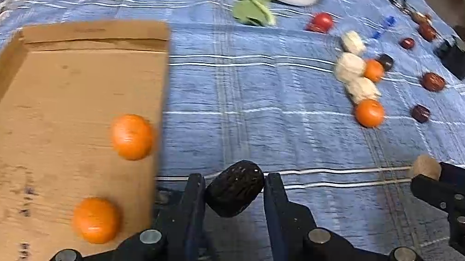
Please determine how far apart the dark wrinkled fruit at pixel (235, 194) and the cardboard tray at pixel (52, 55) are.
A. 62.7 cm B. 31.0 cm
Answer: B
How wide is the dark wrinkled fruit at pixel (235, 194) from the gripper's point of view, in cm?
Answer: 1.8 cm
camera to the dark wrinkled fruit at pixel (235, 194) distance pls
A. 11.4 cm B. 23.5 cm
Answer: A
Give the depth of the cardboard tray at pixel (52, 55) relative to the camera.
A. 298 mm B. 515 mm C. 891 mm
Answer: A
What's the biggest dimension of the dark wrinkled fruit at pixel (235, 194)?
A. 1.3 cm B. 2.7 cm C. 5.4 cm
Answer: B
